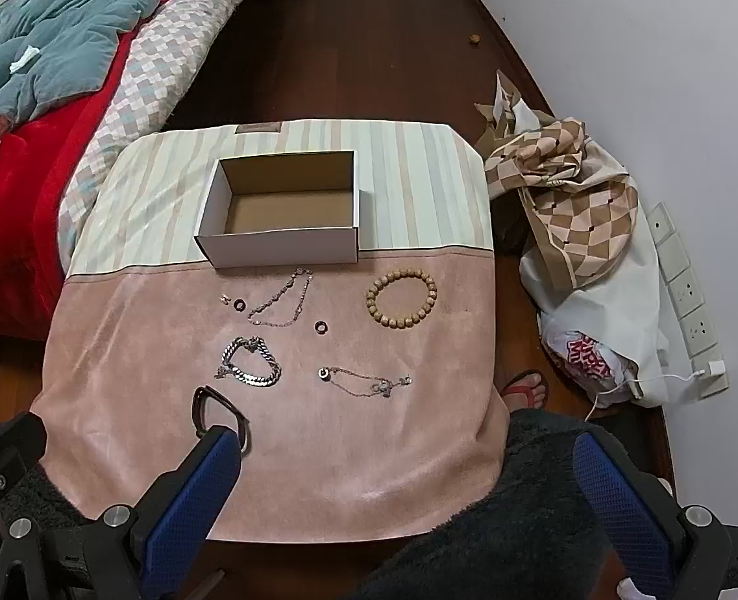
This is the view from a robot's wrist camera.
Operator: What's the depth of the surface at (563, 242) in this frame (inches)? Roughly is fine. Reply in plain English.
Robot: The surface at (563, 242) sits 30in from the camera.
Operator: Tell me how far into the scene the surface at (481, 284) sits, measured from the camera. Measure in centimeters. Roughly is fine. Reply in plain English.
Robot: From where the picture was taken, the surface at (481, 284) is about 46cm away.
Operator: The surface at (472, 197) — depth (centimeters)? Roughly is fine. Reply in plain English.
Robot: The surface at (472, 197) has a depth from the camera of 51cm.
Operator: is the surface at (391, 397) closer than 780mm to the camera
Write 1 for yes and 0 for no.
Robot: 1
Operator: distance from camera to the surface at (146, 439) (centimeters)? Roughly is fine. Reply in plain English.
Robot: The surface at (146, 439) lies at roughly 37cm from the camera.
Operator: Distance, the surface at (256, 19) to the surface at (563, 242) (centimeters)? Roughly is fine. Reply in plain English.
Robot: Measured point to point, the surface at (256, 19) and the surface at (563, 242) are 189cm apart.
